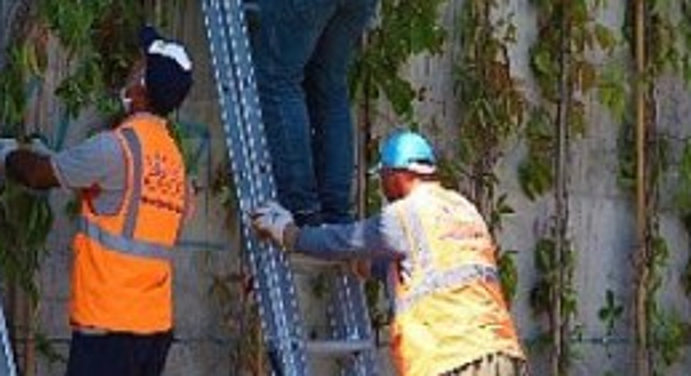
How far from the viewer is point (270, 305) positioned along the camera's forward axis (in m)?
16.8

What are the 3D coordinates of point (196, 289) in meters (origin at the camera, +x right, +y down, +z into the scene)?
(-0.54, 0.36, 17.52)

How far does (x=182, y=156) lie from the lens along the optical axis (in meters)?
16.9

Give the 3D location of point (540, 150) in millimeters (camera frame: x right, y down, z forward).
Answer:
(775, -149, 19368)

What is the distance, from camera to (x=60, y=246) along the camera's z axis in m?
16.8

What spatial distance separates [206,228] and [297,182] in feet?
3.04

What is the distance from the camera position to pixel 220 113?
17524 mm

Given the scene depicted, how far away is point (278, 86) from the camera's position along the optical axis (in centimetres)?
1680

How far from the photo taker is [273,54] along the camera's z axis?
660 inches

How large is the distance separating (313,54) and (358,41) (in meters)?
0.88

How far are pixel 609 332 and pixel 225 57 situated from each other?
3.44 m

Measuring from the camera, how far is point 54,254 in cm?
1678

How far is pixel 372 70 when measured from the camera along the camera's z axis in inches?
715

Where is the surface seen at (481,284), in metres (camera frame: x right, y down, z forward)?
(0.45, 0.32, 15.99)

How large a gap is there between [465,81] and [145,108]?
2887 millimetres

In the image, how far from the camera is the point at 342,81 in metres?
17.2

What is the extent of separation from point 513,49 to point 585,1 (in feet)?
1.51

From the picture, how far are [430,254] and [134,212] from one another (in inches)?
38.7
